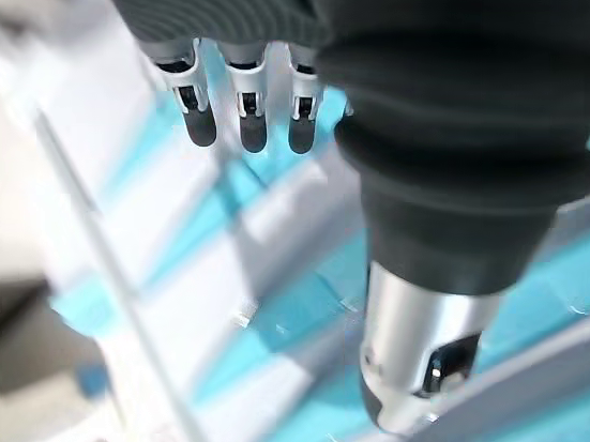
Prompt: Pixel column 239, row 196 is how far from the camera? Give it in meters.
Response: Around 0.223 meters

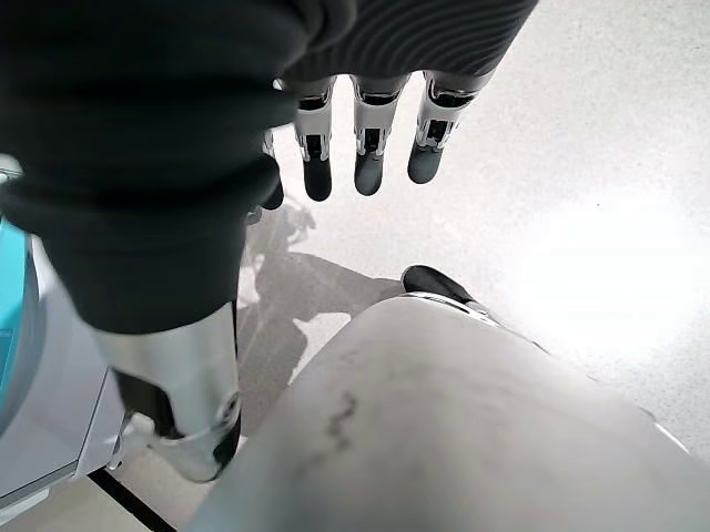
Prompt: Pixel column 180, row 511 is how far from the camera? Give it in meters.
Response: Around 0.773 meters

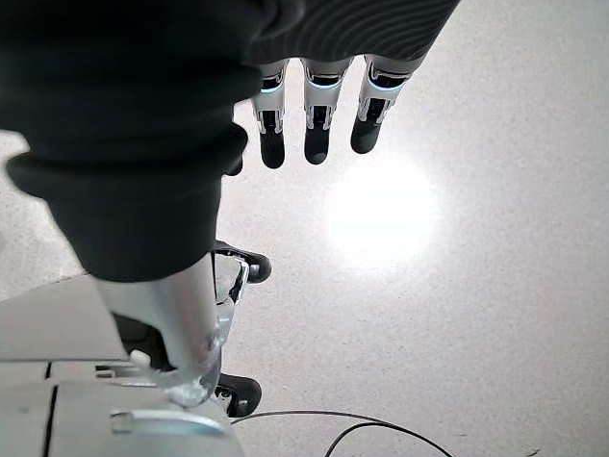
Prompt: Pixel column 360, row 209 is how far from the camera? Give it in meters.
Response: Around 0.587 meters

